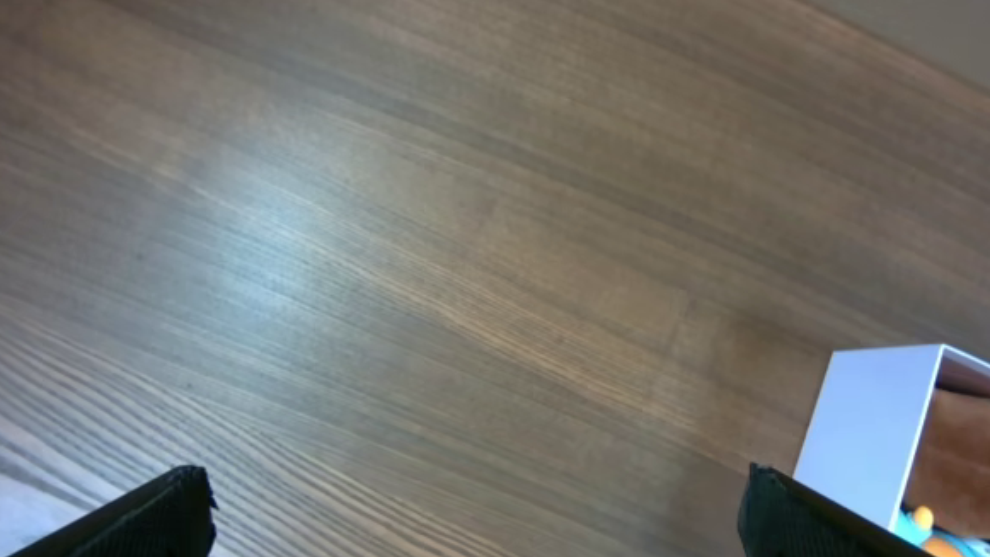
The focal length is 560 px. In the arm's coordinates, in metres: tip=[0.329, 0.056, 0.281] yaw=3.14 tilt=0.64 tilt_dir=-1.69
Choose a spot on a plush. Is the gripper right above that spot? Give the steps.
Plush: at (965, 482)
Spot straight below the gripper: (441, 419)
Offset right in the image ≈ 0.321 m
Offset up in the image ≈ -0.034 m
Image right, in the arm's axes = (cos(yaw), sin(yaw)) = (cos(3.14), sin(3.14)) = (-1.000, 0.002)
Image up, in the arm's axes = (-sin(yaw), cos(yaw)) = (-0.002, -1.000)
Move = offset right * image right + offset up * image up = 0.321 * (-1.000, 0.002) + (-0.034) * (-0.002, -1.000) = (-0.321, 0.035) m
Goal = tip + move = (0.329, 0.056) + (-0.321, 0.035) = (0.008, 0.091) m
Length of the move = sqrt((-0.321)^2 + 0.035^2) = 0.323 m
Lined up (within 0.02 m)? 0.323 >= 0.02, so no
